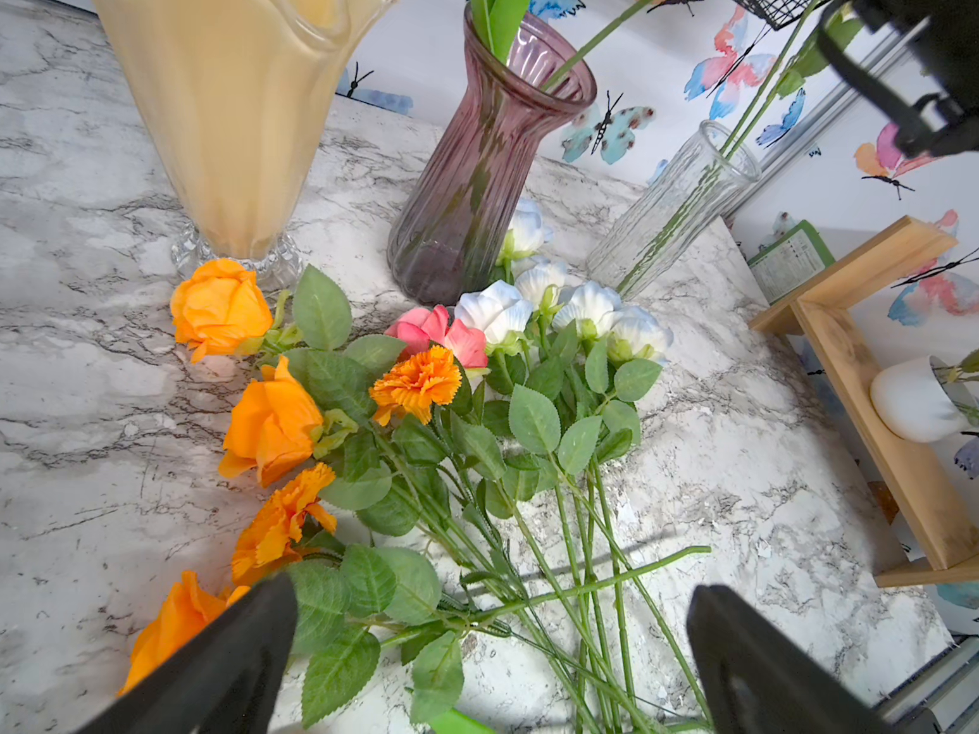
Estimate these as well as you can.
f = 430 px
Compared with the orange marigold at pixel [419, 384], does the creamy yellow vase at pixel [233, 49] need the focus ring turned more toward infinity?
No
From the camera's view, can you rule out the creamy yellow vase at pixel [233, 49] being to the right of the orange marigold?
Yes
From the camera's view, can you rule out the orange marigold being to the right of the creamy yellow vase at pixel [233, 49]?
No
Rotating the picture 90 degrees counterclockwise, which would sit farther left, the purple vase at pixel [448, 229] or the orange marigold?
The purple vase
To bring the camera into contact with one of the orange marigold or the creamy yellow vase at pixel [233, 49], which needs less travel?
The creamy yellow vase
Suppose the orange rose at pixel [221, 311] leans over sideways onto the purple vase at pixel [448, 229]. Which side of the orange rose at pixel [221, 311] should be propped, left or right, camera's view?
Right
